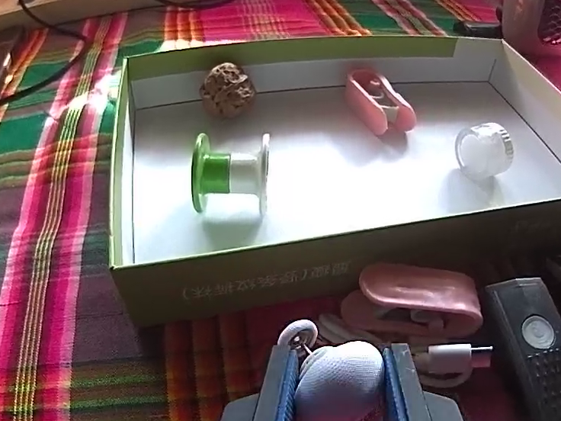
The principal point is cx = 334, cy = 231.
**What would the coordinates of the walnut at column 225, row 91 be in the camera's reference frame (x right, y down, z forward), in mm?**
(-57, -75, 226)

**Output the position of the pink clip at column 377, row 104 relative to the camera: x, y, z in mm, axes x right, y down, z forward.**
(21, -71, 241)

